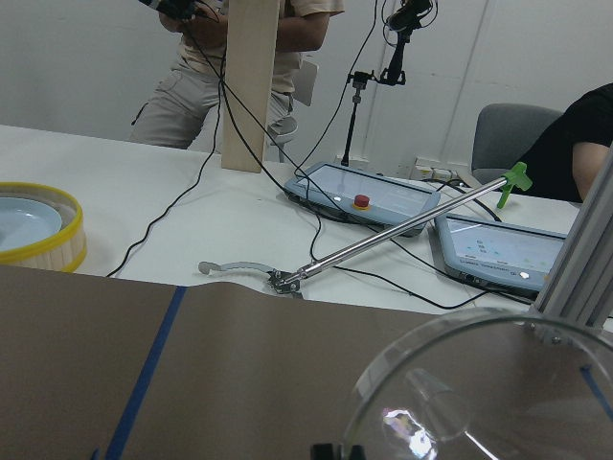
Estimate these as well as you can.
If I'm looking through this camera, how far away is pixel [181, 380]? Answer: The depth is 34.9 centimeters.
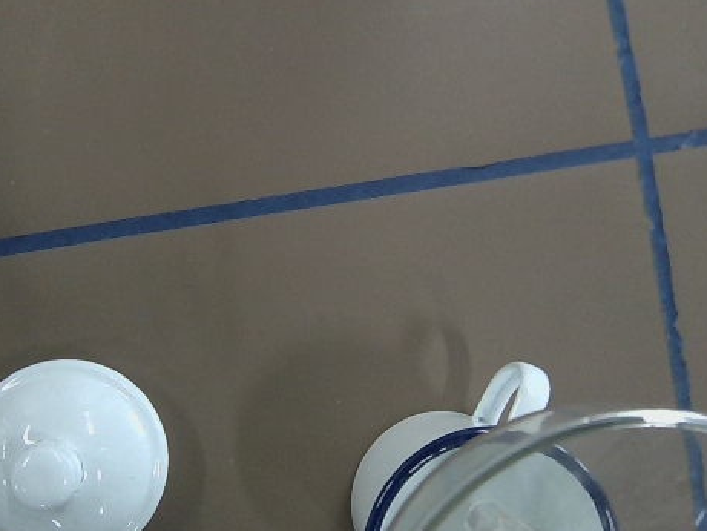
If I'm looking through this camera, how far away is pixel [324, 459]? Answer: The depth is 39.3 centimeters.
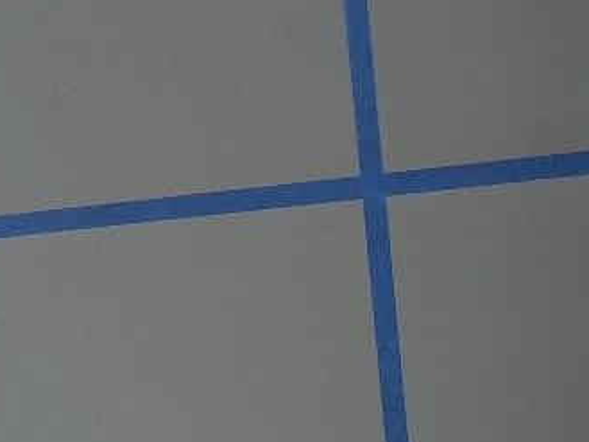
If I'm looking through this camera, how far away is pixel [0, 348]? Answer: The depth is 37.0 centimeters.
